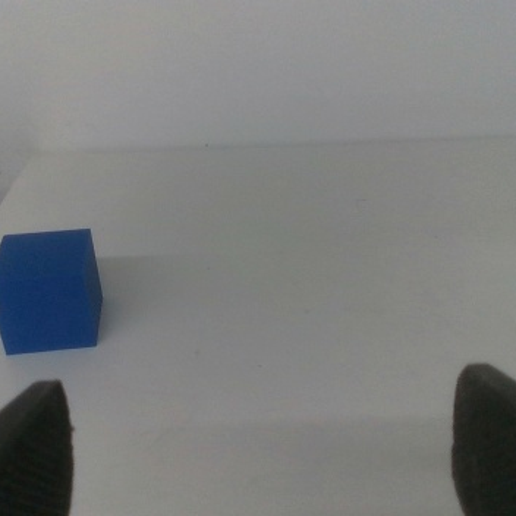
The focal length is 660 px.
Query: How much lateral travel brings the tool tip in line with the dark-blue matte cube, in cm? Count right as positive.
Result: -11.3
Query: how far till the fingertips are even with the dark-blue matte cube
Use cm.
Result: 23.2
